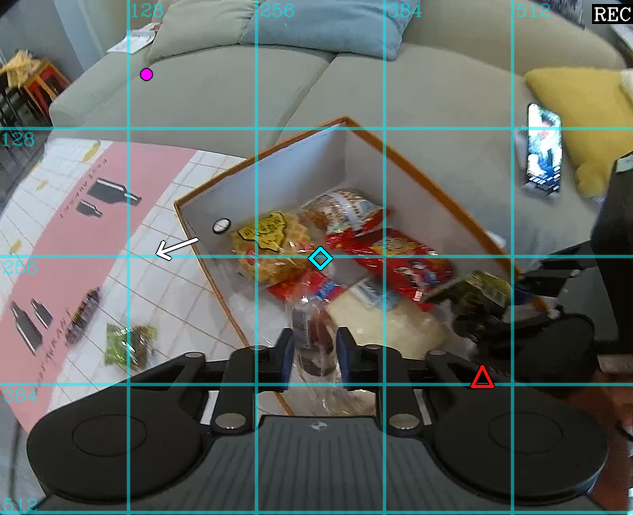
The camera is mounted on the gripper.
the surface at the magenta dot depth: 70 cm
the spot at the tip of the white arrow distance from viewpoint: 38 cm
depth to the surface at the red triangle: 8 cm
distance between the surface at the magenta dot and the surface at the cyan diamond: 91 cm
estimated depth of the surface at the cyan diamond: 35 cm
